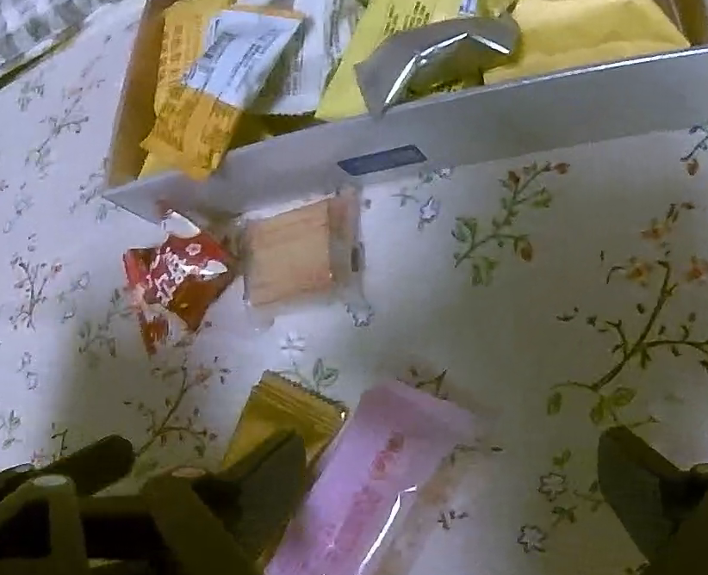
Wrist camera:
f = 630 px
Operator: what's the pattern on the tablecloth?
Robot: flowers and leafy sprigs
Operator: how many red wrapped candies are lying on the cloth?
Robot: just one
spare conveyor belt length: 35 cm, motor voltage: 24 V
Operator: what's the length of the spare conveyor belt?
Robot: The spare conveyor belt is 35 cm long.
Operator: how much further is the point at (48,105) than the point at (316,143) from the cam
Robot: Something like 16.6 cm.
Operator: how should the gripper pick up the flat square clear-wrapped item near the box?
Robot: Grip it gently by the edges so the contents don't get crushed.
